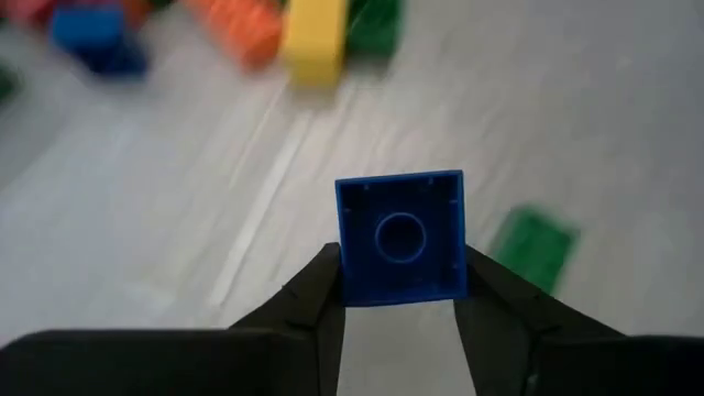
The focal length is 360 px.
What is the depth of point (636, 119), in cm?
22.4
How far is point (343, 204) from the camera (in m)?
0.087
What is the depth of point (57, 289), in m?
0.172
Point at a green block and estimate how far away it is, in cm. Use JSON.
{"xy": [534, 241], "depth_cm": 17.5}
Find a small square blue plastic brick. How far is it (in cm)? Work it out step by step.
Pixel: (399, 210)
Edges: (398, 175), (407, 301)
Span in the image = √((407 − 398)² + (301 − 175)²) = 126 px
Physical span ≈ 3.0 cm
Distance from the camera = focal length × physical span / span in the image = 360 × 3.0 / 126 = 8.6 cm
